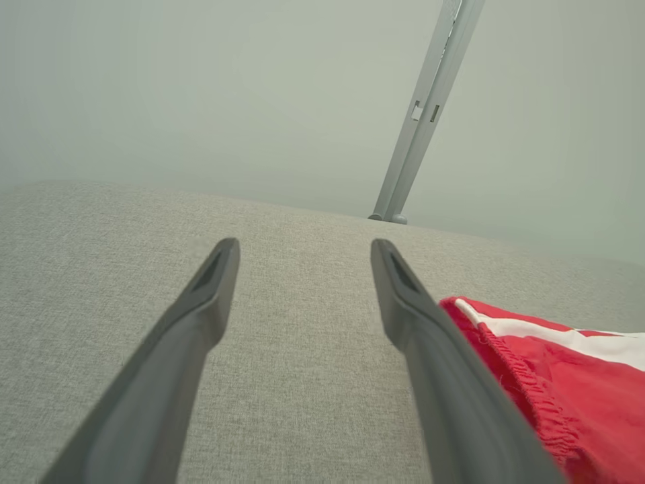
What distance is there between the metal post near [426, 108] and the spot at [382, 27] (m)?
0.152 m
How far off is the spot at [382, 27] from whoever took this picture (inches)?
20.2 in
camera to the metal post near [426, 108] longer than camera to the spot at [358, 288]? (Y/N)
Y
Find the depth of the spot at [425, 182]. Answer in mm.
659 mm
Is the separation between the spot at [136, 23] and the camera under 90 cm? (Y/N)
Y
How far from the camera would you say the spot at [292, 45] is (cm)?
51.6 cm
